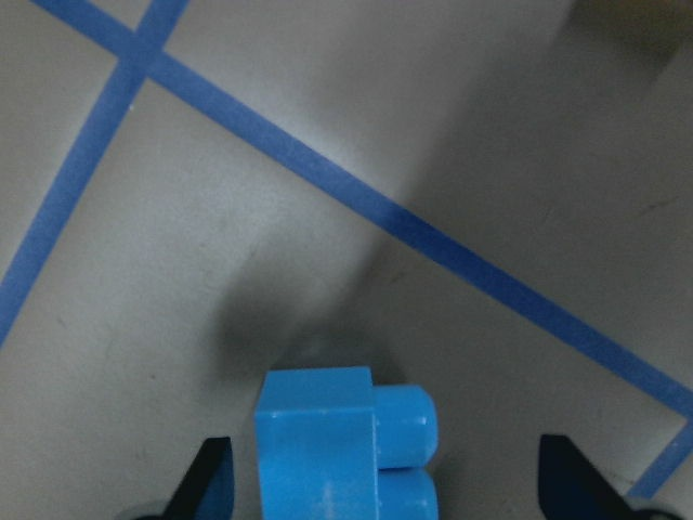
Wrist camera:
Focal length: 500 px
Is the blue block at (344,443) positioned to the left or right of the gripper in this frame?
Left
